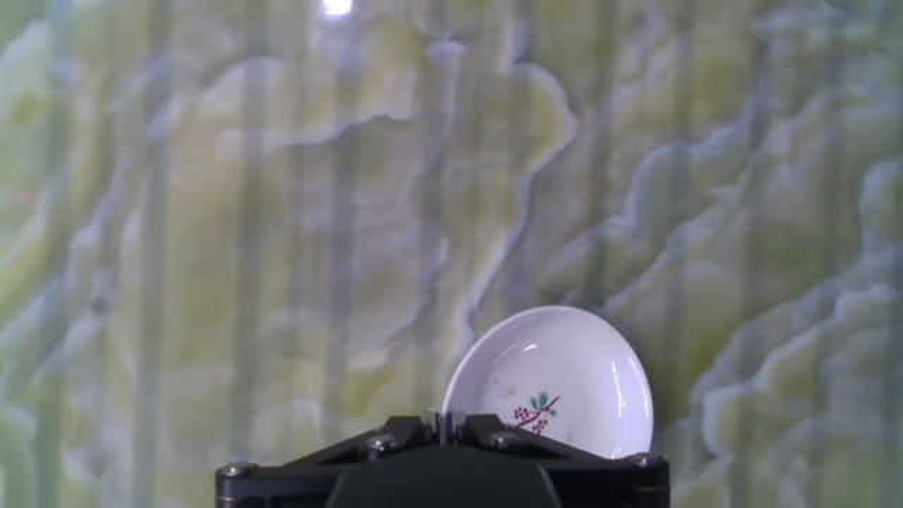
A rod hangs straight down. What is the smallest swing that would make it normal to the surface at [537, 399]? 1°
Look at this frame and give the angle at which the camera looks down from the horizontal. 83°
